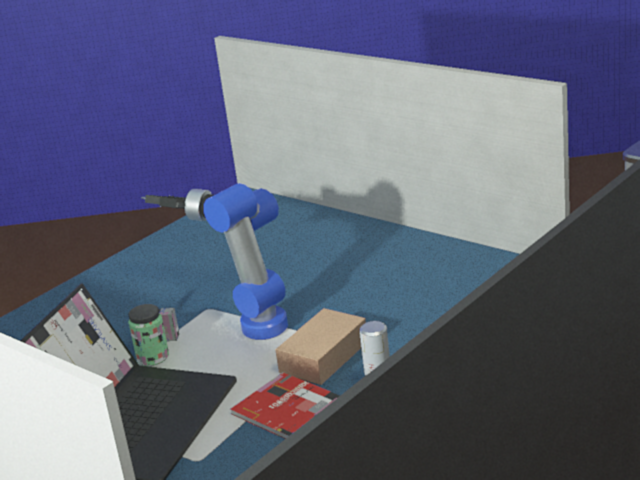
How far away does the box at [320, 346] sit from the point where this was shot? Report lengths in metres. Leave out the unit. 2.37
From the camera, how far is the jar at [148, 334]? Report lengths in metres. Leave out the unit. 2.45
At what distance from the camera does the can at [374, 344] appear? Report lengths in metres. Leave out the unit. 2.26
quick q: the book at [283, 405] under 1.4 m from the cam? nope
